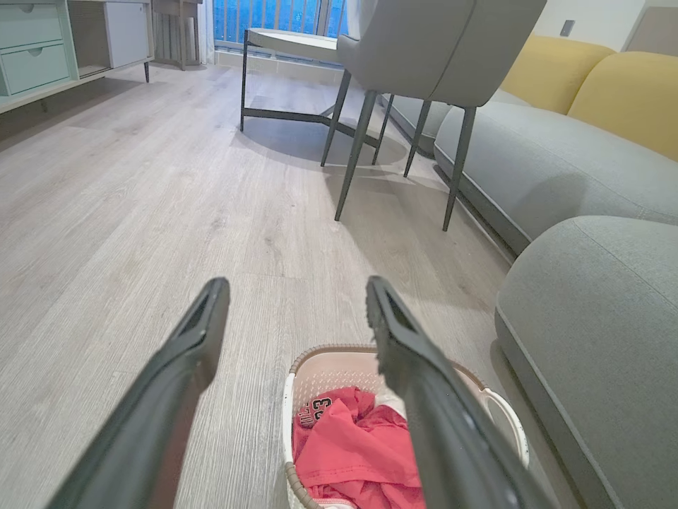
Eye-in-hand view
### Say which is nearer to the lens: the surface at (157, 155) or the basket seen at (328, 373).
The basket seen at (328, 373).

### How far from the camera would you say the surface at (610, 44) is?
2.040 meters.

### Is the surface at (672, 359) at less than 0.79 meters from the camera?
Yep.

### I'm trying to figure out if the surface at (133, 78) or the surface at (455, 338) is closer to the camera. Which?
The surface at (455, 338).

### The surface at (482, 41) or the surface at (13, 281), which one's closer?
The surface at (13, 281).

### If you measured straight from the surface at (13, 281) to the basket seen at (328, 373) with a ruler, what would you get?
0.724 meters.

